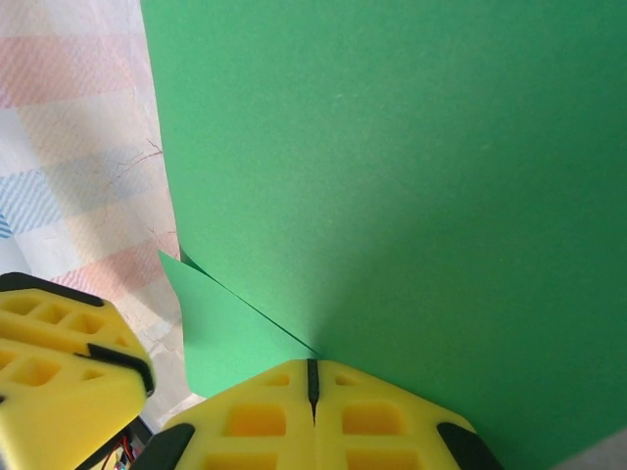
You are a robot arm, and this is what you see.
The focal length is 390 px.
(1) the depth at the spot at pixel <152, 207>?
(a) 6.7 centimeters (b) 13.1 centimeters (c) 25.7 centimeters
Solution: b
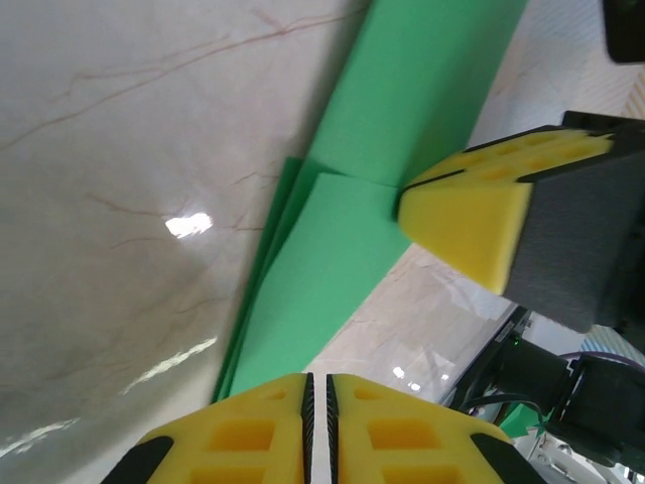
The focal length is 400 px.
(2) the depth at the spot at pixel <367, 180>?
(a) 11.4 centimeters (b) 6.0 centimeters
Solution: a
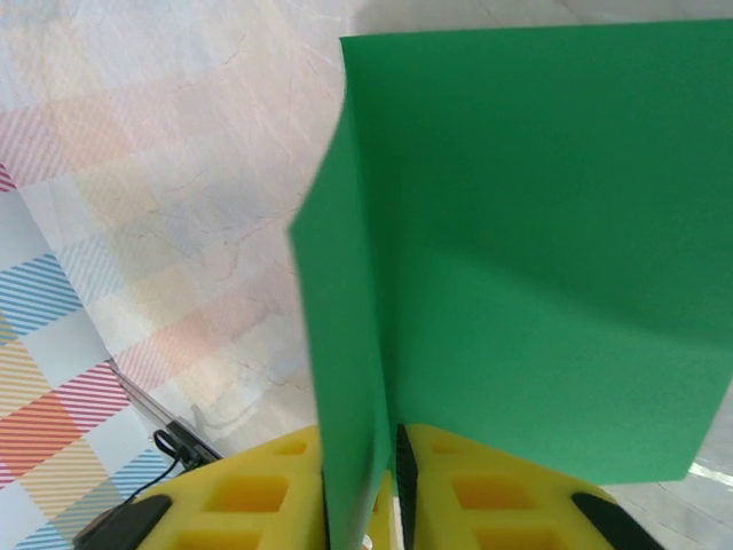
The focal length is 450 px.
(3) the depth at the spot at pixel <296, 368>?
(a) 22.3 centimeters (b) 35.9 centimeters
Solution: a
